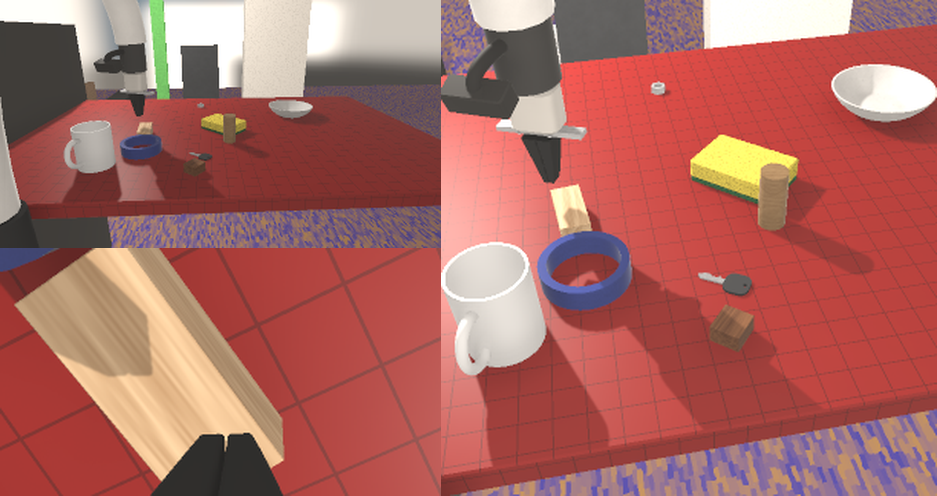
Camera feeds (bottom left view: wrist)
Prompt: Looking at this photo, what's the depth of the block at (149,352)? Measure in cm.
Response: Maybe 16.1 centimeters.

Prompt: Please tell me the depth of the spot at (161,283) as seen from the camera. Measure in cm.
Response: Close to 16.2 centimeters.

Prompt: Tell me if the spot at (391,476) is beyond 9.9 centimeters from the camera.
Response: Yes.

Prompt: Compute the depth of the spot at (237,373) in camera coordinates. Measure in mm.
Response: I'd estimate 179 millimeters.

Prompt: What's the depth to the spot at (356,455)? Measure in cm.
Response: Close to 19.9 centimeters.

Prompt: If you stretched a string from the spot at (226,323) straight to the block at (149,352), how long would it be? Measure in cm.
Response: About 3.4 centimeters, straight-line.

